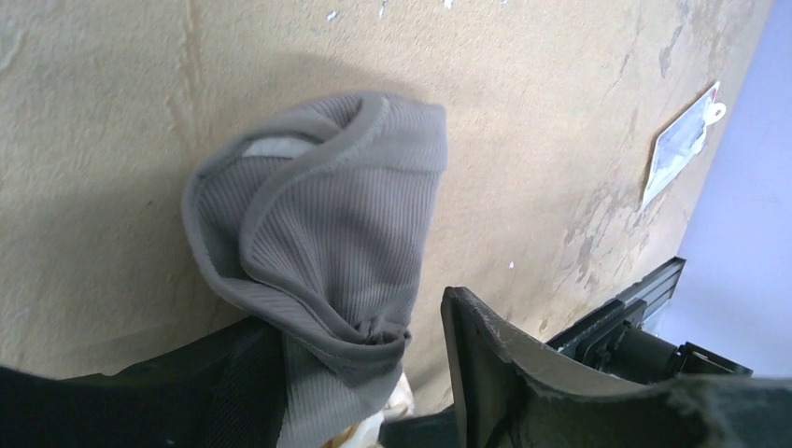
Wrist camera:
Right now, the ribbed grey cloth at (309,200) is 5.0 cm from the gripper tips.
